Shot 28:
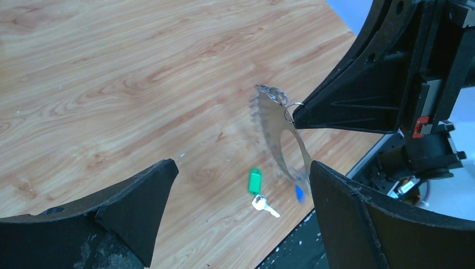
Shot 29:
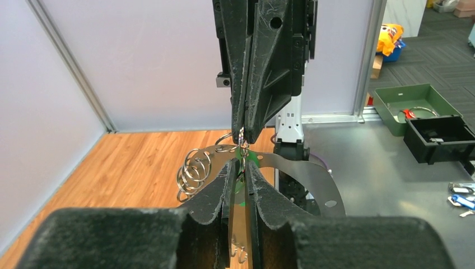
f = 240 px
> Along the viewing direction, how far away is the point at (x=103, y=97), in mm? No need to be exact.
968
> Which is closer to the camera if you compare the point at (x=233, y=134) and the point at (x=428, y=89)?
point at (x=233, y=134)
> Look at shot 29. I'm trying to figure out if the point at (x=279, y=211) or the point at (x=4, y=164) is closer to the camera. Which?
point at (x=279, y=211)
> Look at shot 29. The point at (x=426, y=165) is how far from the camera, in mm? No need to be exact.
668
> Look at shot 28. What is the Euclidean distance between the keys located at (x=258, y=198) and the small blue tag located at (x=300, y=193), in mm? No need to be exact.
83
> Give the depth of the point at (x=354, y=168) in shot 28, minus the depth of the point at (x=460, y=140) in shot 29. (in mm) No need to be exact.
-197
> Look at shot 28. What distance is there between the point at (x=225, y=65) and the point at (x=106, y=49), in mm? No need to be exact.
218
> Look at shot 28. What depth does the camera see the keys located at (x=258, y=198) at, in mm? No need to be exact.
411
